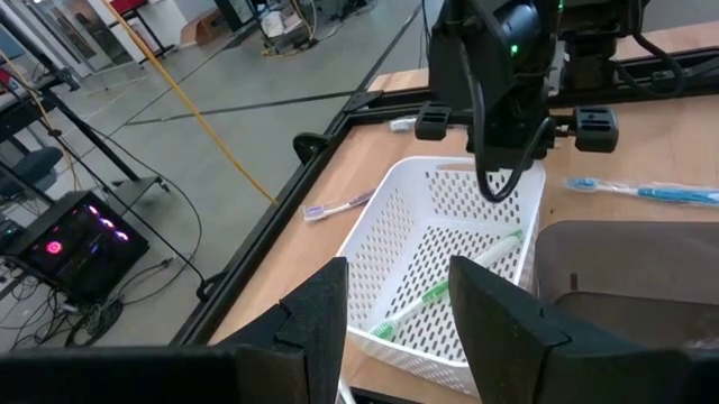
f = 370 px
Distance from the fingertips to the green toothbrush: 26.8 centimeters.
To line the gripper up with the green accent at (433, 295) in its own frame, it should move 5.5 centimeters to the right and 14.1 centimeters down.
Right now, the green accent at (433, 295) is 24.7 centimeters from the gripper tips.
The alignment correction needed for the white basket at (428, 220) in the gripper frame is 6.0 centimeters to the right and 9.3 centimeters down.
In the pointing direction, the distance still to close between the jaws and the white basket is 26.5 centimeters.
